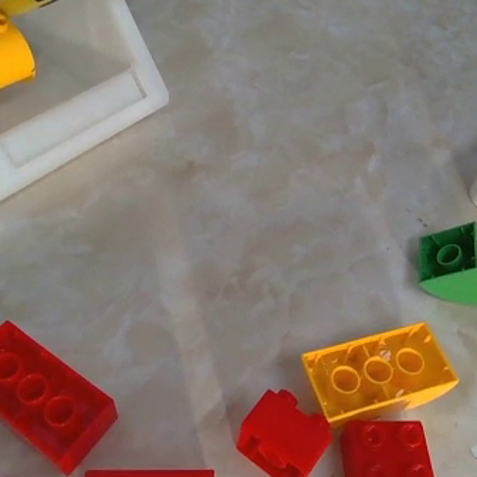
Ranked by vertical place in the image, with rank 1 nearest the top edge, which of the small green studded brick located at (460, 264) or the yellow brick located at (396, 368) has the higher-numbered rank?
the yellow brick
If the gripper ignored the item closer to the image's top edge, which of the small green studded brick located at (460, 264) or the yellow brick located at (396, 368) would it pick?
the yellow brick
